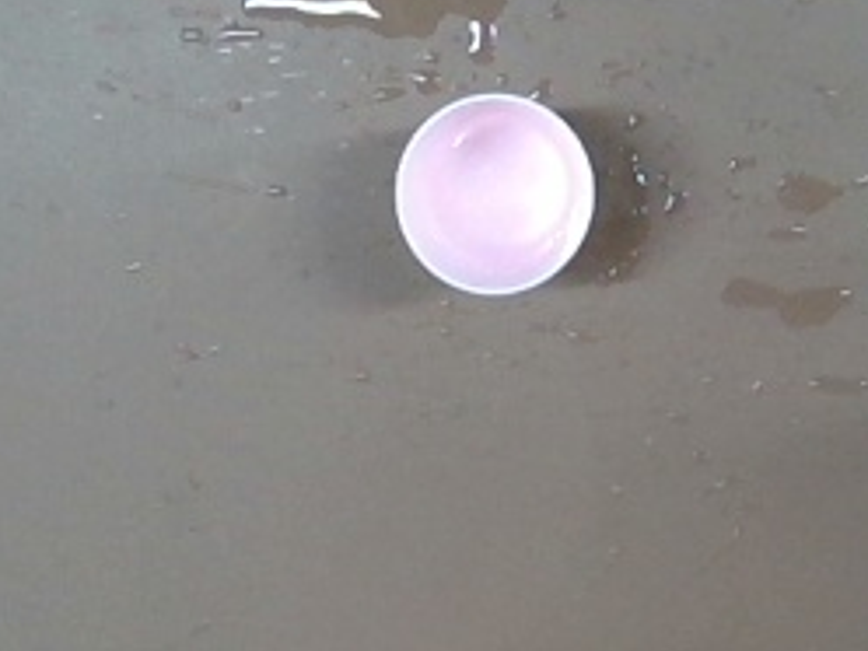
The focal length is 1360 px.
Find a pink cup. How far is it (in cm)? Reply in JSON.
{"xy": [498, 180], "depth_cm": 53.5}
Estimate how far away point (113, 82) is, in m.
0.598
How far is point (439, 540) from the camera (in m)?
0.639
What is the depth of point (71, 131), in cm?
60.3
